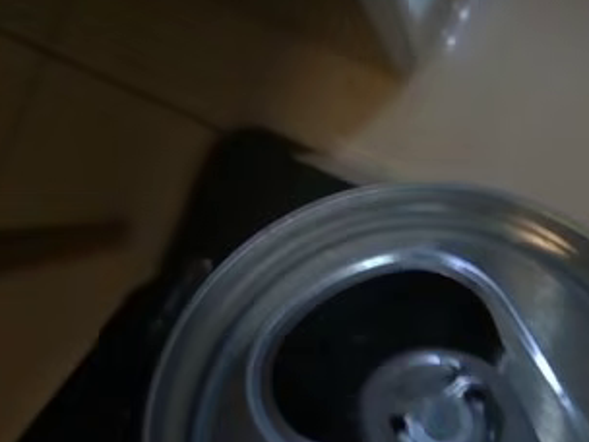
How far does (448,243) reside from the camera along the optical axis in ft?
0.26

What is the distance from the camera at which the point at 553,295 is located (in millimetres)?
75

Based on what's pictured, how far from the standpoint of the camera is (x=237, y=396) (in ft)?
0.24

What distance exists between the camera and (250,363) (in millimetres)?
73

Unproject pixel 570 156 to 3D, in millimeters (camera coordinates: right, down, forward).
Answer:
(225, -53, 618)

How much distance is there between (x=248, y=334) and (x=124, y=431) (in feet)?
0.05

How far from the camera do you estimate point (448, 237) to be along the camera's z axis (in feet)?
0.26

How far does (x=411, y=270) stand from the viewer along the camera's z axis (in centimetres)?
7.8

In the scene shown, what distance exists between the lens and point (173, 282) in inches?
3.32

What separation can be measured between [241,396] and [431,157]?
0.58 meters

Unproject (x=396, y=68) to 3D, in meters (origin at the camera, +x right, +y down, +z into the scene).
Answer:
(0.084, -0.126, 0.638)

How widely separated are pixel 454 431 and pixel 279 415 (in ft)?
0.05

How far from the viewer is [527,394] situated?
7.1 centimetres

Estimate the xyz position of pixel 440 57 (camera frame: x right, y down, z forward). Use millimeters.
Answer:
(121, -136, 637)

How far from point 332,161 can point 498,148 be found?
14.0 cm

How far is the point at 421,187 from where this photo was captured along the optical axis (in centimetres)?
7.9
